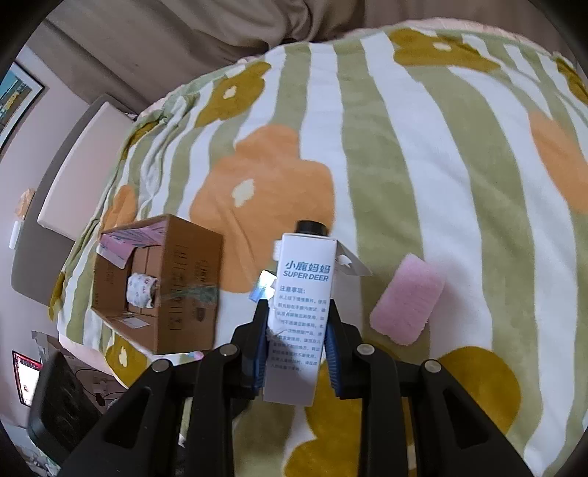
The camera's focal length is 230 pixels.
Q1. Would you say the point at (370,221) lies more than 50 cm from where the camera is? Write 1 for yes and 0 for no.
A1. 0

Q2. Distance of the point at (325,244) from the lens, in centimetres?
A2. 11 cm

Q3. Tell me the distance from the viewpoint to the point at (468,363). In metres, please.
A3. 0.15 m

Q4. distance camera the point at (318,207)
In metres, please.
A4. 0.27 m

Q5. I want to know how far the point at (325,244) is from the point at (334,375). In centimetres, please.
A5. 6 cm

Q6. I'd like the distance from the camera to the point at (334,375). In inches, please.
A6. 3 in

